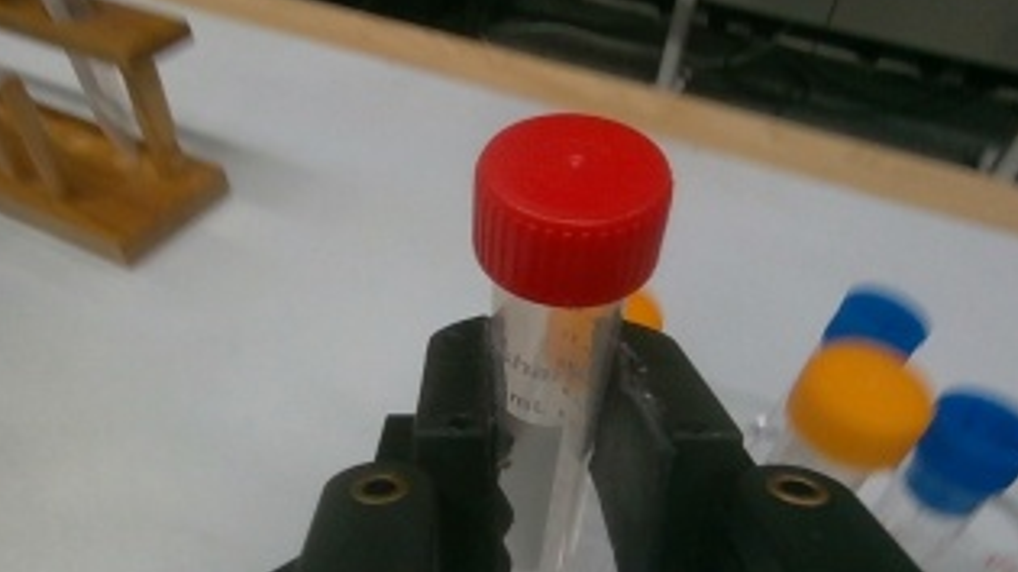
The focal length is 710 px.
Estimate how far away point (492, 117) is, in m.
0.411
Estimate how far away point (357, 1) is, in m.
1.542
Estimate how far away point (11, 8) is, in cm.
28.7
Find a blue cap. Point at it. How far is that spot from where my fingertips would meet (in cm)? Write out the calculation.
Where the fingertips would meet: at (532, 383), depth ≈ 11.2 cm
Blue cap: at (980, 447), depth ≈ 11.5 cm
Ahead = object depth − fingertip depth = 11.5 − 11.2 = 0.3 cm
Right of the fingertips ≈ 7.4 cm
Down from the fingertips ≈ 1.1 cm
Straight-line distance = √(ahead² + right² + down²) = √(0.3² + 7.4² + 1.1²) = 7.5 cm
